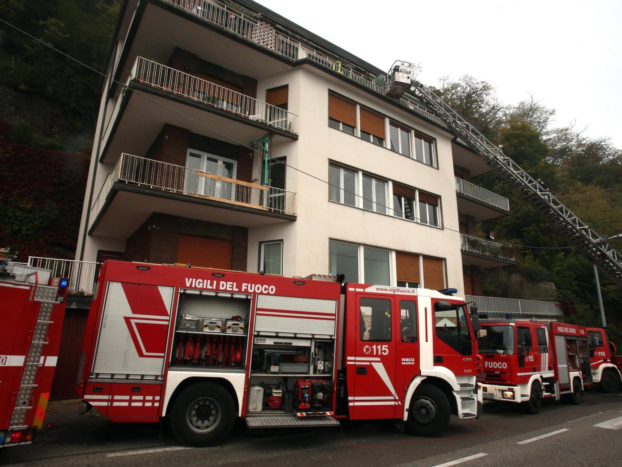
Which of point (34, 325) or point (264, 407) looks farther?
point (264, 407)

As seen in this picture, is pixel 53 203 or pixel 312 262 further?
pixel 53 203

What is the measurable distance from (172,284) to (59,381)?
20.4ft

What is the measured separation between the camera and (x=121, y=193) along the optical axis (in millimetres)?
12032

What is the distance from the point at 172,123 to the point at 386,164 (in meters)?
8.76

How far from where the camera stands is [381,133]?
58.7 feet

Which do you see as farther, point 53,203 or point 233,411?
point 53,203

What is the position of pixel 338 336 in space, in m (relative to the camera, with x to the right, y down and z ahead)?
(0.55, 2.03, 7.88)

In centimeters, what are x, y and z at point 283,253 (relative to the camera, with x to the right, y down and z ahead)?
(-94, 69, 1399)

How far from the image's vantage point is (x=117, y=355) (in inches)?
259

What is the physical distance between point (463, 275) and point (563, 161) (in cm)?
3111

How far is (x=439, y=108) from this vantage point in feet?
67.1

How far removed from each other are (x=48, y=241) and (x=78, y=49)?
16.8 m

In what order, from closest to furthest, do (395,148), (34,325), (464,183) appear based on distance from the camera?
(34,325)
(395,148)
(464,183)

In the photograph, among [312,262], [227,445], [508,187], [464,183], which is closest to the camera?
[227,445]

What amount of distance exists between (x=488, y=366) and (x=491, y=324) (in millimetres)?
1302

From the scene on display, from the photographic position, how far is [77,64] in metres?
28.7

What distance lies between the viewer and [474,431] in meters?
8.63

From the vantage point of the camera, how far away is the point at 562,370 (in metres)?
12.7

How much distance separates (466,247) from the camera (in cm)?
2041

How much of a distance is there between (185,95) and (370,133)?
7.89 meters

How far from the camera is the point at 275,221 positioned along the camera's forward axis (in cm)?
1414

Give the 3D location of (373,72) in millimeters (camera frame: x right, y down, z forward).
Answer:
(3391, -8641, 21400)
